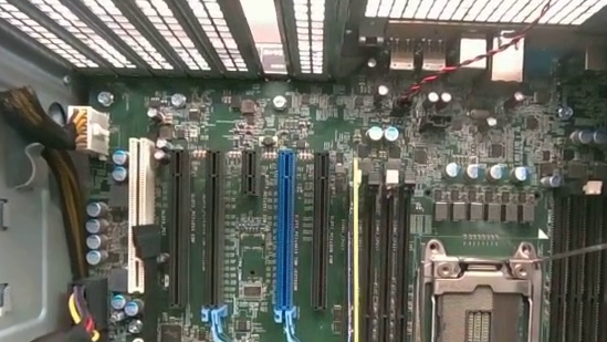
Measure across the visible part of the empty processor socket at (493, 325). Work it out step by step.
Real span ≈ 7.7 cm
Edge pixels: (413, 324), (539, 327)
Apparent span = √((539 - 413)² + (327 - 324)²) = 126 px
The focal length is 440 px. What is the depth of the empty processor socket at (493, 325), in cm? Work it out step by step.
Depth = focal length × real span / apparent span = 440 × 7.7 / 126 = 26.9 cm
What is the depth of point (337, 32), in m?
0.19
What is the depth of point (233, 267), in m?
0.26
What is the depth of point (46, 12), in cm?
17.3
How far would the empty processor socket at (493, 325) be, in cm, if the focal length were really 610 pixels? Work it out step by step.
Depth = focal length × real span / apparent span = 610 × 7.7 / 126 = 37.3 cm
